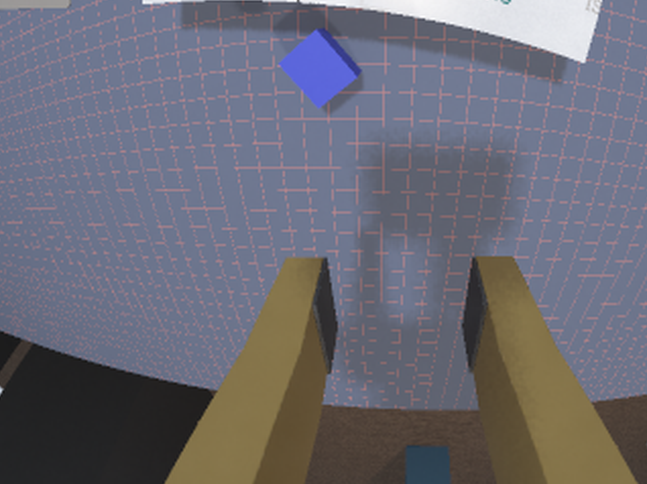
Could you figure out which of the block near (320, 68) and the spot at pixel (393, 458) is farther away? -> spot at pixel (393, 458)
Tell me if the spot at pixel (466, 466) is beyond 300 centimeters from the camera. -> no
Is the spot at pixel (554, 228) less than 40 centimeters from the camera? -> yes
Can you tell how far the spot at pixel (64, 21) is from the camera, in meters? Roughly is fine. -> 0.14
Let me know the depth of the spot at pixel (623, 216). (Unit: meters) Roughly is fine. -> 0.15
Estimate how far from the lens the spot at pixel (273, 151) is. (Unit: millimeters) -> 166
